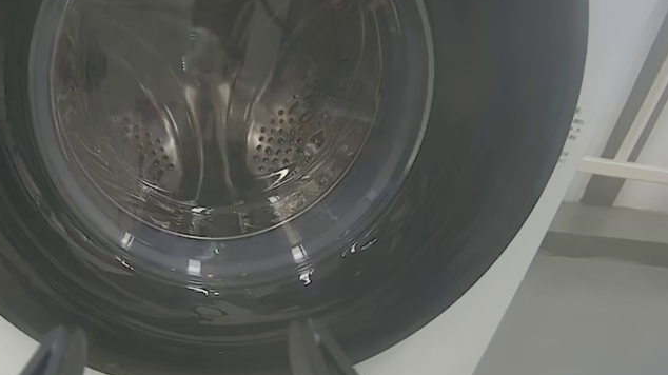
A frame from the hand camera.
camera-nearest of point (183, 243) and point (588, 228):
point (183, 243)
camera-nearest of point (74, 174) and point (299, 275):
point (74, 174)
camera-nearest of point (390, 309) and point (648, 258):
point (390, 309)
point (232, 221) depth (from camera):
446 millimetres
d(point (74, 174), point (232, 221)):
139 millimetres
